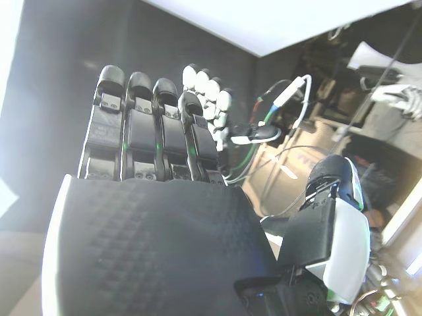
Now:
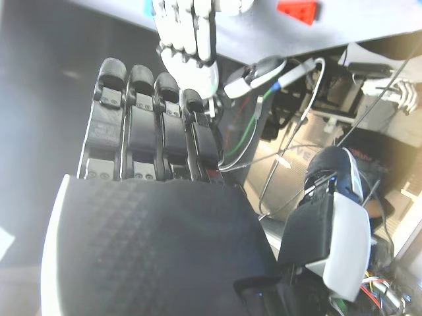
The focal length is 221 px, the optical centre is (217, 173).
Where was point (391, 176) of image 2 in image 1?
[395, 187]
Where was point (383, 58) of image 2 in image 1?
[393, 62]
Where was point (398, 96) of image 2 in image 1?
[405, 102]
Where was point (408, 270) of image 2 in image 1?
[396, 257]
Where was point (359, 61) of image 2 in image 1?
[370, 64]
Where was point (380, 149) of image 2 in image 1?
[385, 159]
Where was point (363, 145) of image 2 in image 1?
[369, 154]
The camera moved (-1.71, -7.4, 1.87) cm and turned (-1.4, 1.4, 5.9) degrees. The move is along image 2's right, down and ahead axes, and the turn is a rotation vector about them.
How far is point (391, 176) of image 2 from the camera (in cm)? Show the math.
Same point in image 1: (395, 187)
Lens distortion: too large to triangulate
Depth by eye: about 125.6 cm
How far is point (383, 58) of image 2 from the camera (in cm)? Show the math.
Same point in image 1: (393, 62)
Lens distortion: too large to triangulate
Depth by eye: about 70.9 cm
